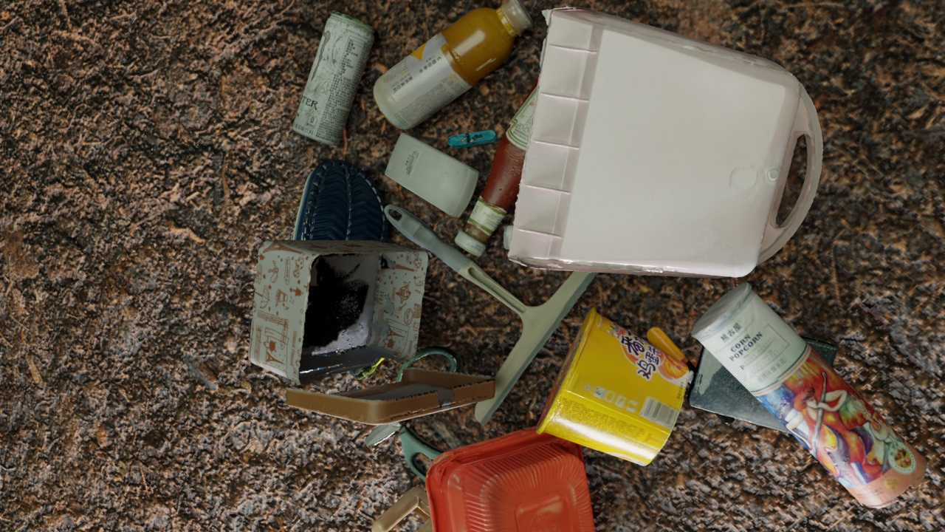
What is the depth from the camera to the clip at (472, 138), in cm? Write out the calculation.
Opposite edges: (447, 143), (496, 135)
True size across the view ≈ 5.6 cm
Size in the image = √((496 − 447)² + (143 − 135)²) = 50 px
Focal length ≈ 680 px
Distance = focal length × true size / size in the image = 680 × 5.6 / 50 = 76.2 cm
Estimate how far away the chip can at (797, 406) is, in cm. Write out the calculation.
Opposite edges: (714, 304), (903, 492)
True size across the view ≈ 24.2 cm
Size in the image = √((903 − 714)² + (492 − 304)²) = 267 px
Distance = focal length × true size / size in the image = 680 × 24.2 / 267 = 61.6 cm
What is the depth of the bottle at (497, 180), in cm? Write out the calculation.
Opposite edges: (537, 84), (462, 249)
True size across the view ≈ 19.3 cm
Size in the image = √((537 − 462)² + (249 − 84)²) = 181 px
Distance = focal length × true size / size in the image = 680 × 19.3 / 181 = 72.5 cm
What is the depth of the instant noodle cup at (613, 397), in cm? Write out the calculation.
Opposite edges: (642, 338), (592, 449)
True size across the view ≈ 12.1 cm
Size in the image = √((642 − 592)² + (449 − 338)²) = 122 px
Distance = focal length × true size / size in the image = 680 × 12.1 / 122 = 67.4 cm
